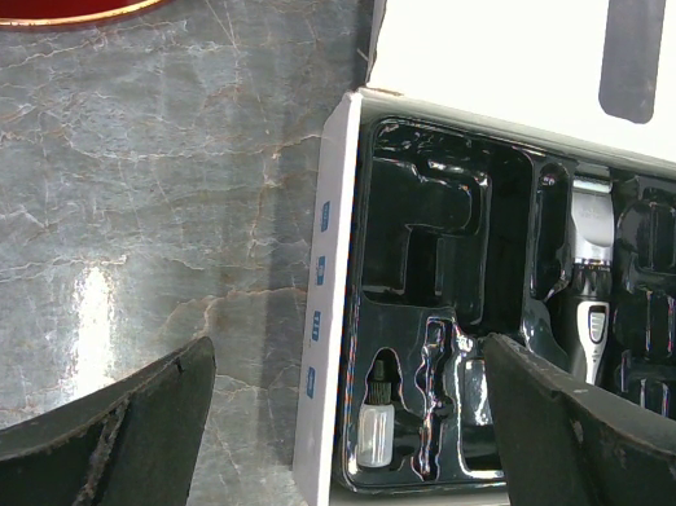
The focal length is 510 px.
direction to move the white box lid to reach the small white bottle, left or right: left
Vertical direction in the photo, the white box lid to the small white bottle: down.
